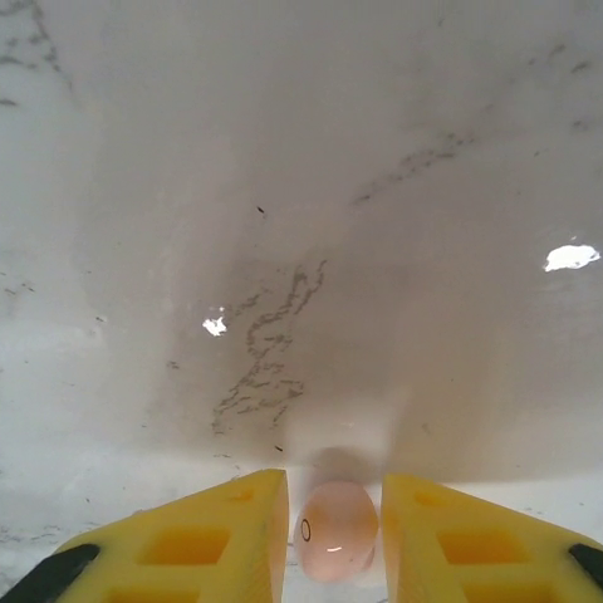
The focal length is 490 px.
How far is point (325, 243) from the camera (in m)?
0.073
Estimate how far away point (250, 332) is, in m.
0.083
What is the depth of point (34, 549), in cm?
12.5
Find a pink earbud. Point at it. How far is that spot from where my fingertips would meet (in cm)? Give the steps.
Where the fingertips would meet: pixel (340, 488), depth ≈ 9.4 cm
Pink earbud: pixel (334, 530), depth ≈ 9.0 cm
Forward = object depth - fingertip depth = 9.0 - 9.4 = -0.4 cm
Right of the fingertips ≈ -0.1 cm
Down from the fingertips ≈ 0.7 cm
Distance = sqrt(forward^2 + right^2 + down^2) = sqrt((-0.4)^2 + (-0.1)^2 + 0.7^2) = 0.8 cm
